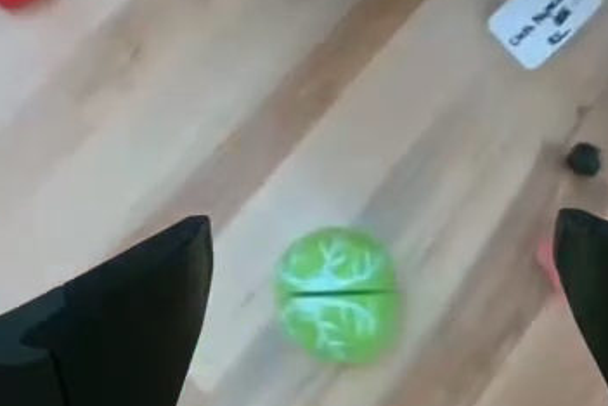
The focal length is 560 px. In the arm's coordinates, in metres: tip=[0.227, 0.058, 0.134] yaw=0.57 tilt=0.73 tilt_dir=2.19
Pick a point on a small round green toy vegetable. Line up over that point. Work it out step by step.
Small round green toy vegetable: at (336, 294)
Where the gripper would land: (370, 299)
Offset right in the image ≈ -0.012 m
Offset up in the image ≈ 0.002 m
Image right, in the arm's axes = (cos(yaw), sin(yaw)) = (cos(0.57), sin(0.57)) = (0.842, 0.540)
Image up, in the arm's axes = (-sin(yaw), cos(yaw)) = (-0.540, 0.842)
Move = offset right × image right + offset up × image up = -0.012 × (0.842, 0.540) + 0.002 × (-0.540, 0.842) = (-0.011, -0.005) m
New position = tip + move = (0.227, 0.058) + (-0.011, -0.005) = (0.216, 0.053) m
Length of the move = √((-0.011)² + (-0.005)²) = 0.012 m
Lined up to begin with (within 0.02 m)? 0.012 < 0.02, so yes
